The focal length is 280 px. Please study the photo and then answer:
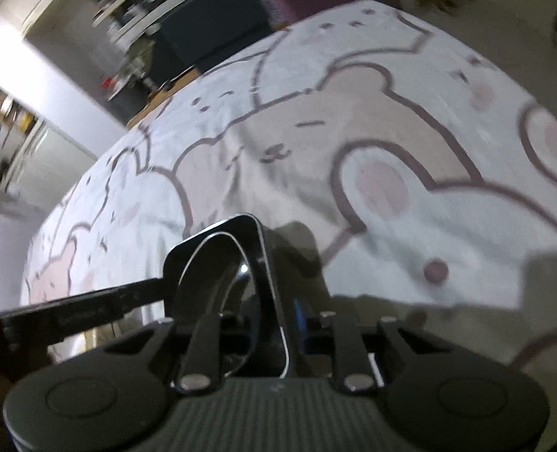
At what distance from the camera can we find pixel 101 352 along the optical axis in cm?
5.9

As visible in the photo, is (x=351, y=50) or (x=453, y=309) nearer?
(x=453, y=309)

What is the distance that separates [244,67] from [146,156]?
9.17 inches

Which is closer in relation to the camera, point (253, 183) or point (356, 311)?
point (356, 311)

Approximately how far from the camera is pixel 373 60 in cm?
30.3

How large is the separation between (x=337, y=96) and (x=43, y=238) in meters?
0.826

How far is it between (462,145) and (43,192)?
3122mm

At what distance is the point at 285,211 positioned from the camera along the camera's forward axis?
0.260 metres

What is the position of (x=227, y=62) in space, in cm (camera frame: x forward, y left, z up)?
(47.0, 9.9, 32.3)

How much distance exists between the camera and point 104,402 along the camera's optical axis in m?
0.040

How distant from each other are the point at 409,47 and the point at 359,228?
279 mm

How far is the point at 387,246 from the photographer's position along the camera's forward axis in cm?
20.3

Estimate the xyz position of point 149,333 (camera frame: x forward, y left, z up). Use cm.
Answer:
(7.7, 4.1, -3.4)

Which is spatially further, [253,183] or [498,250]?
[253,183]

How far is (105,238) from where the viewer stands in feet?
1.287

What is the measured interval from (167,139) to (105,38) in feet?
7.022

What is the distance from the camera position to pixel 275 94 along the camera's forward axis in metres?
0.351

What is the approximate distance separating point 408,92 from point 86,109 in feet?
7.343

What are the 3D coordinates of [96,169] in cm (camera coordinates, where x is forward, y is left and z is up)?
(54.5, 43.0, 13.9)

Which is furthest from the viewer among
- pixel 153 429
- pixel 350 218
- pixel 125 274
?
pixel 125 274

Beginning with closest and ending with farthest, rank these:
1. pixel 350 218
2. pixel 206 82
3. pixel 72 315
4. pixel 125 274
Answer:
pixel 72 315 < pixel 350 218 < pixel 125 274 < pixel 206 82

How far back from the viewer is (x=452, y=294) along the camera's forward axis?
0.166 m

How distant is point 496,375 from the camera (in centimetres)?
4.5
